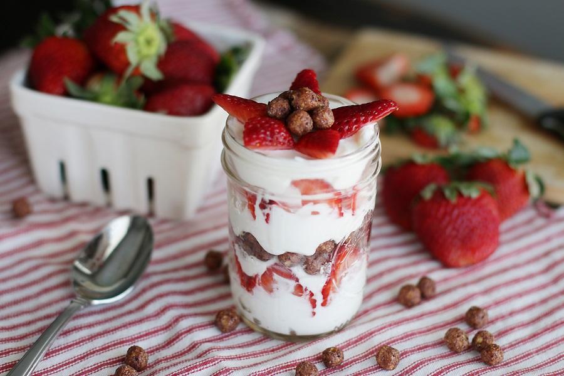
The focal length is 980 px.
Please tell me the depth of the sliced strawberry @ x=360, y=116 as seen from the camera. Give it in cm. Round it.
41 centimetres from the camera.
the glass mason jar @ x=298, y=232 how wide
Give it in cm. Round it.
Best guess: 6 centimetres.
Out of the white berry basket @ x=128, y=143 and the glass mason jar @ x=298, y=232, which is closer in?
The glass mason jar, it seems.
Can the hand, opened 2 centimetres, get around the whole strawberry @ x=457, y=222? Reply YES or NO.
NO
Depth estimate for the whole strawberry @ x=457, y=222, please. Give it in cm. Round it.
Roughly 51 centimetres.
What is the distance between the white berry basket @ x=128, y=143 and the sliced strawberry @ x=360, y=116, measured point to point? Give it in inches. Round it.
It comes to 6 inches.
